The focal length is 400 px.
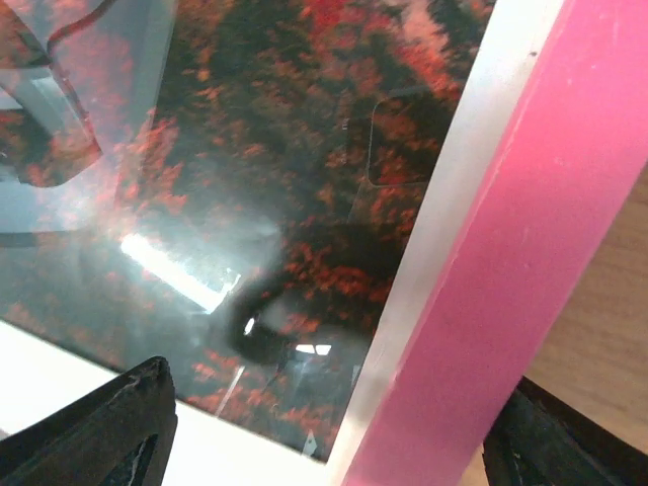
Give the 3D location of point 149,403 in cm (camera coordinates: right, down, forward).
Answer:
(-3.6, 3.4, 8.2)

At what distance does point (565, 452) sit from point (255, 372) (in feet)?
0.261

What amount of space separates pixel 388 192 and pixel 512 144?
3.3 cm

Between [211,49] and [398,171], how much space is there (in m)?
0.054

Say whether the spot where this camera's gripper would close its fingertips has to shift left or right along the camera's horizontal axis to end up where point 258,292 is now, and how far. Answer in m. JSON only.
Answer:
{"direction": "left", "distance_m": 0.019}

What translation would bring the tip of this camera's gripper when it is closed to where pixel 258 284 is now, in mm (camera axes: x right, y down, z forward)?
(-19, -21, 13)

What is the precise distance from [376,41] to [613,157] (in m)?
0.053

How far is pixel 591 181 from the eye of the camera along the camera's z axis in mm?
63

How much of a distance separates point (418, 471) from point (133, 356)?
3.63 inches

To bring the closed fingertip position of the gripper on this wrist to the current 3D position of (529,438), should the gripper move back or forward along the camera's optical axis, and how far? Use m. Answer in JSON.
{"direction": "back", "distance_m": 0.021}

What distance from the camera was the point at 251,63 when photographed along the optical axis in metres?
0.094

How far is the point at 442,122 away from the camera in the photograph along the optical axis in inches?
3.47

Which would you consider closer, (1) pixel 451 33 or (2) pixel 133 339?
(1) pixel 451 33

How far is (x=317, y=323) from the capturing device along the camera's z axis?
10.8cm

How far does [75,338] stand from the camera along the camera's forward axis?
13.0 centimetres

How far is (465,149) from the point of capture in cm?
8.8

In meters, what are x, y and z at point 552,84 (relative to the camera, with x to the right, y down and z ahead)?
(0.037, -0.025, 0.063)

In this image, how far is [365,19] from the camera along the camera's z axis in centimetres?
8.7

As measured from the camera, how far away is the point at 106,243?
0.383 feet

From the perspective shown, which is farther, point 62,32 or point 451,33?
point 62,32

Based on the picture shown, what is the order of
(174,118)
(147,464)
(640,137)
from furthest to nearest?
(174,118) → (147,464) → (640,137)

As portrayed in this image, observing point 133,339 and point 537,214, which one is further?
point 133,339

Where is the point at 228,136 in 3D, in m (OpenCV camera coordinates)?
(-0.024, -0.027, 0.100)

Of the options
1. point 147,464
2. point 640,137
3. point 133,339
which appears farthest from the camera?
point 133,339

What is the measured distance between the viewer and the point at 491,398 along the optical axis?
0.076 m

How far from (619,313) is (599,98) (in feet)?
0.182

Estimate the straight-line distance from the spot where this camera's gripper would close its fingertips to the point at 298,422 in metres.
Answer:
0.033
